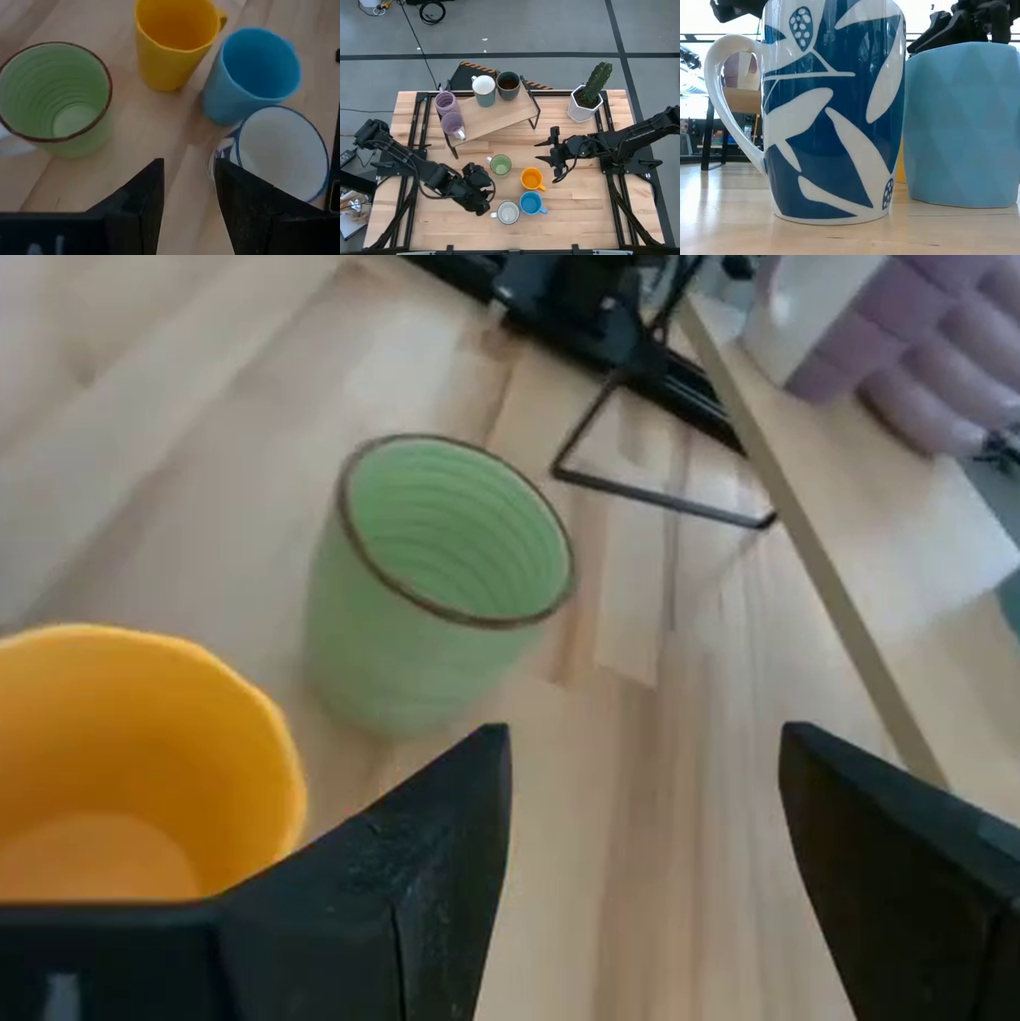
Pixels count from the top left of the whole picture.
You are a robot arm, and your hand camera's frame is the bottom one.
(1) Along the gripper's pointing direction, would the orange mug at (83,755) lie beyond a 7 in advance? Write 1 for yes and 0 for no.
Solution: 0
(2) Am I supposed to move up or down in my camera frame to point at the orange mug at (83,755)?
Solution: Down
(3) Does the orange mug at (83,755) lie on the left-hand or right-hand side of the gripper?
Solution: Left
